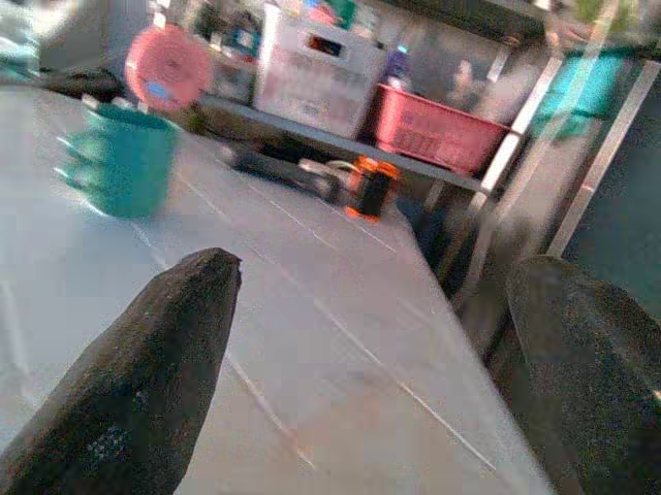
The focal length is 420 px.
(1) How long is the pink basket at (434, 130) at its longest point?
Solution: 26.3 centimeters.
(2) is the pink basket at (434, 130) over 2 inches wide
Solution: Yes.
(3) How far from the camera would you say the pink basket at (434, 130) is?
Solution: 86.8 centimeters.
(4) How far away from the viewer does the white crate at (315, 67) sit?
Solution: 81.8 centimeters.
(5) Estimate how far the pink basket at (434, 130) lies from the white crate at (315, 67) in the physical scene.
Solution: 27.4 centimeters.
